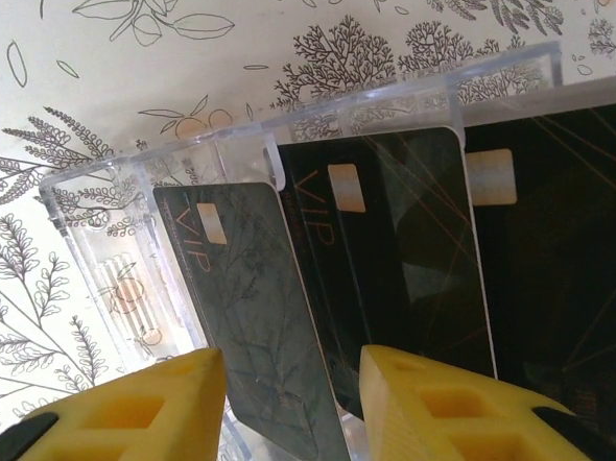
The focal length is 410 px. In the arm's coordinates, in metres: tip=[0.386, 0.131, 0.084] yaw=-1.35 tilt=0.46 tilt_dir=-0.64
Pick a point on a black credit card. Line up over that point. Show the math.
Black credit card: at (226, 228)
Where the gripper would land: (261, 323)
Error right in the picture ≈ -0.009 m
Error up in the picture ≈ 0.028 m
Picture right, in the arm's axes = (cos(yaw), sin(yaw)) = (cos(-1.35), sin(-1.35)) = (0.219, -0.976)
Picture up, in the arm's axes = (-sin(yaw), cos(yaw)) = (0.976, 0.219)
Move = error right * picture right + error up * picture up = -0.009 * (0.219, -0.976) + 0.028 * (0.976, 0.219) = (0.025, 0.015) m
Goal = tip + move = (0.386, 0.131) + (0.025, 0.015) = (0.411, 0.146) m
Distance to move = sqrt(0.025^2 + 0.015^2) = 0.029 m
Already lined up (within 0.02 m)? 0.029 >= 0.02, so no
